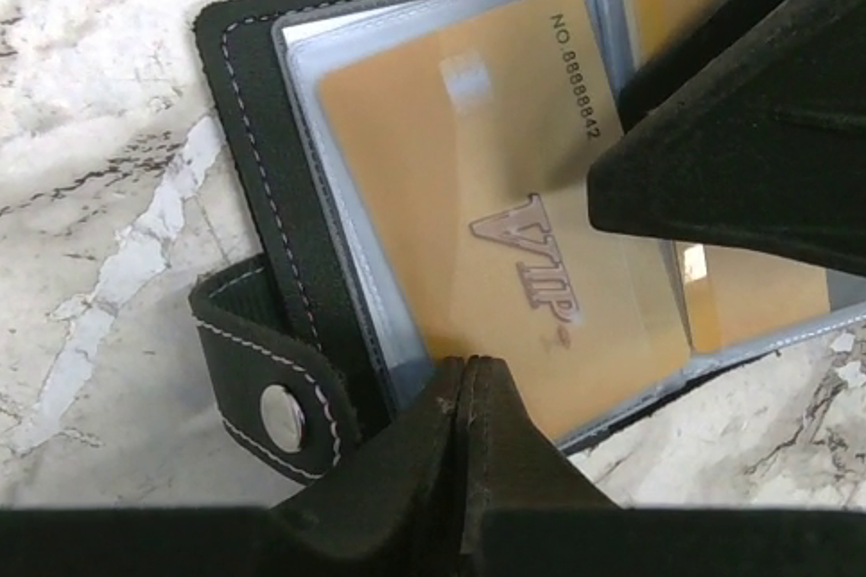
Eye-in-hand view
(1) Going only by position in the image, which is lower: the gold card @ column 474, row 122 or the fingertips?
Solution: In the image, the fingertips appear lower than the gold card @ column 474, row 122.
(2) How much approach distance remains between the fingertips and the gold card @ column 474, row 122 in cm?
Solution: Around 3.3 centimeters to go.
